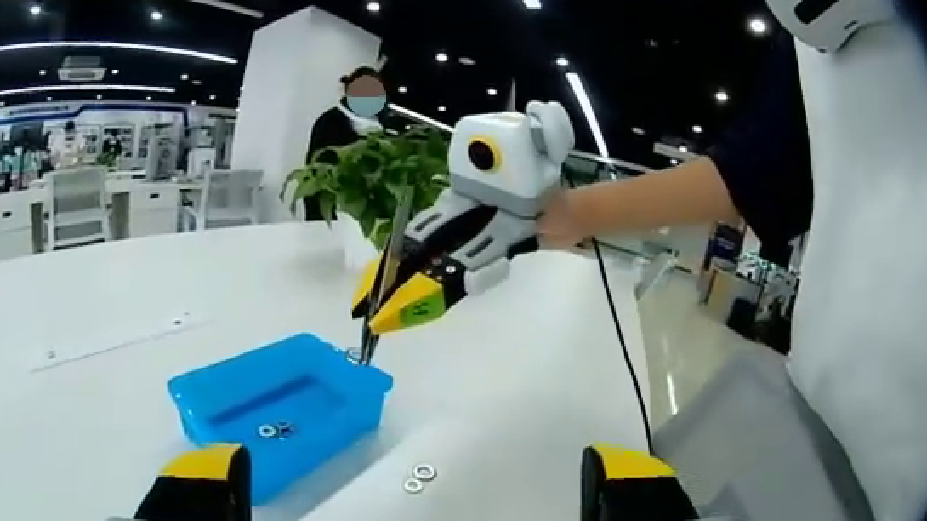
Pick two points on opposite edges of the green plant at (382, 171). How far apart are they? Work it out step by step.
Real size ≈ 30.6 cm
Edge pixels: (324, 219), (434, 129)
Size in pixels = √((434 - 324)² + (219 - 129)²) = 142 px
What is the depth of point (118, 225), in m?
1.924
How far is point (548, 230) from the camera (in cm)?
27.7
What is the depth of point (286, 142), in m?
2.909
